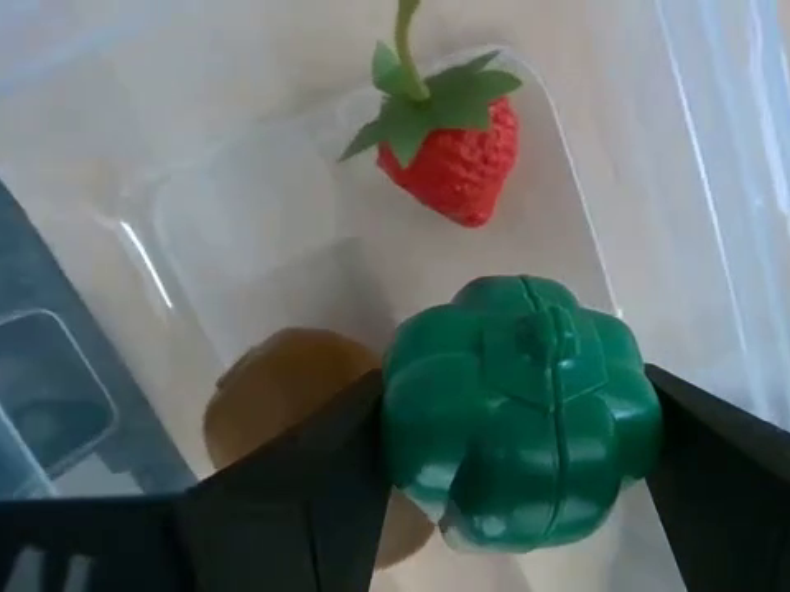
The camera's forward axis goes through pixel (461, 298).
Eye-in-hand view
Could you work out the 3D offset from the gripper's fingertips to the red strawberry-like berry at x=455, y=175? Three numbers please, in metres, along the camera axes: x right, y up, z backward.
(-0.014, 0.044, -0.004)
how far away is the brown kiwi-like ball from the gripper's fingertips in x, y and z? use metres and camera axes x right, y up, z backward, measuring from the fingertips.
(-0.052, 0.001, -0.015)
